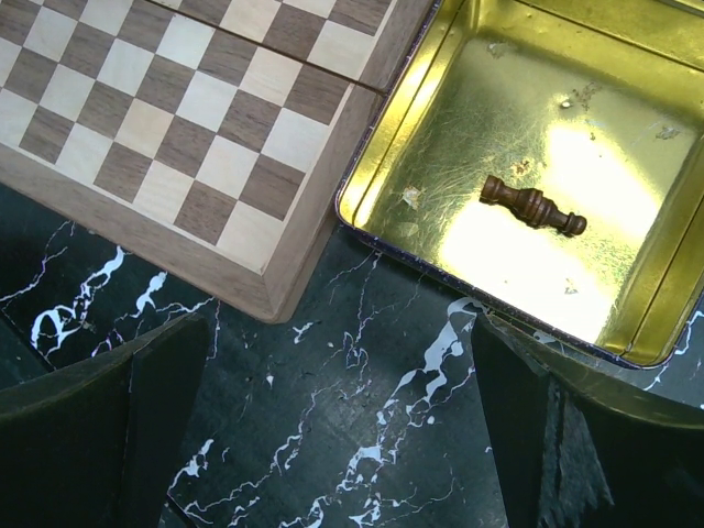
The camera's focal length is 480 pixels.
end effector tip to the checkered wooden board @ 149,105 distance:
22.0cm
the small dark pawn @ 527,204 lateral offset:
Right: 9.8cm
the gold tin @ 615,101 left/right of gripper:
Right
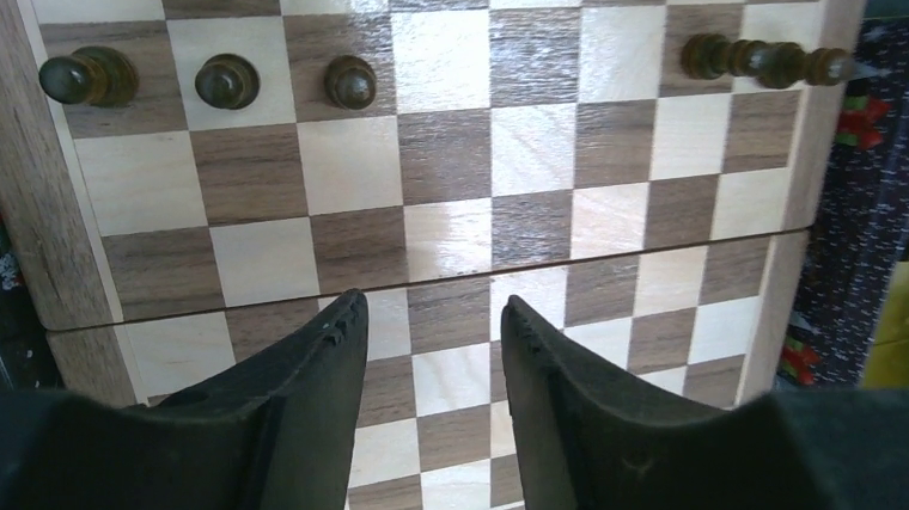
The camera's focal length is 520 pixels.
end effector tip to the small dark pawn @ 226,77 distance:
8.0cm
